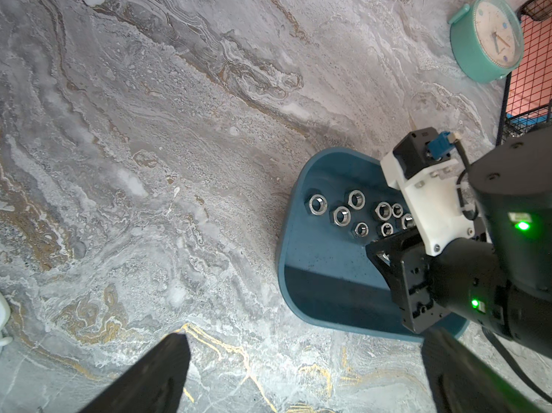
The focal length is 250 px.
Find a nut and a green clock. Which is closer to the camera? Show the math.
Nut: at (383, 210), depth ~ 33.6 cm
Green clock: at (487, 34), depth ~ 39.9 cm
Depths: 33.6 < 39.9
Answer: nut
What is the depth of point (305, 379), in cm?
28.2
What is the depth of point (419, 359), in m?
0.34
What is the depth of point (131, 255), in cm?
23.8
